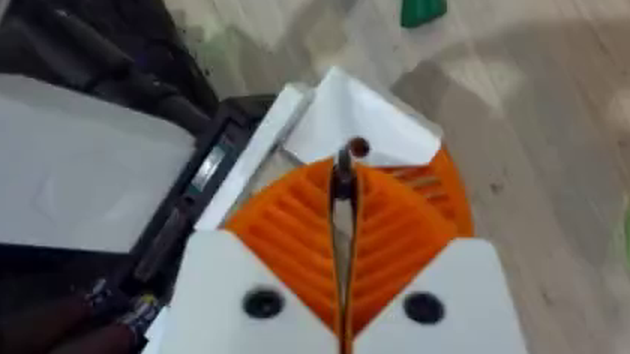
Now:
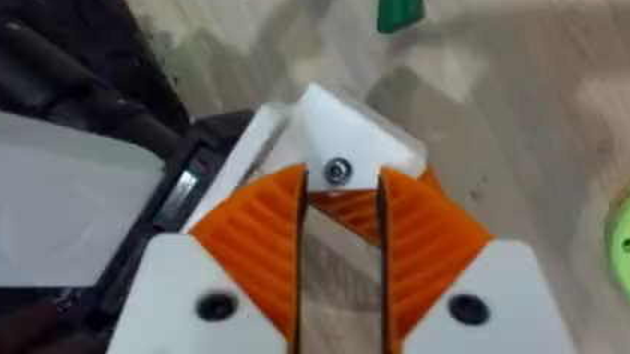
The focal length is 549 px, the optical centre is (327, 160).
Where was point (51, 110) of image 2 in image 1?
[94, 88]
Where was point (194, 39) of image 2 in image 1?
[225, 34]
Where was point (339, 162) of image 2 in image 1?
[359, 141]
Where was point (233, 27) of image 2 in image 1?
[262, 23]
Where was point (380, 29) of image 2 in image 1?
[403, 23]
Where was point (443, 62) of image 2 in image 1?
[465, 56]
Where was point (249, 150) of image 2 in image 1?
[274, 127]
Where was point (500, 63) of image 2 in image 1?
[521, 58]
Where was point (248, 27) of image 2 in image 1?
[277, 23]
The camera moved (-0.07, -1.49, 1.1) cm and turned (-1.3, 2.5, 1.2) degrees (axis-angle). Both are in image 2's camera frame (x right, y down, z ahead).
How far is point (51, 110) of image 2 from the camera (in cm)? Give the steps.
In image 1: (94, 88)
Lens distortion: small
Without the rotation = (94, 88) rotated by (1.3, -2.5, -1.2) degrees = (63, 79)
Disparity in y = 79 − 110 = -31 px
Pixels from centre = 79 − 160 = -81 px
Depth = (focal length × move down − pixels from centre × move ahead) ÷ disparity = (549 × (-1.49) − (-81) × 1.1) ÷ (-31) = (-818.01 − (-89.1)) ÷ (-31) = -728.91 ÷ (-31) = 23.5 cm
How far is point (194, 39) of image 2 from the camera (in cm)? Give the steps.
In image 1: (225, 34)
Lens distortion: small
Without the rotation = (225, 34) rotated by (1.3, -2.5, -1.2) degrees = (197, 22)
Disparity in y = 22 − 39 = -17 px
Pixels from centre = 22 − 160 = -138 px
Depth = (focal length × move down − pixels from centre × move ahead) ÷ disparity = (549 × (-1.49) − (-138) × 1.1) ÷ (-17) = (-818.01 − (-151.8)) ÷ (-17) = -666.21 ÷ (-17) = 39.2 cm
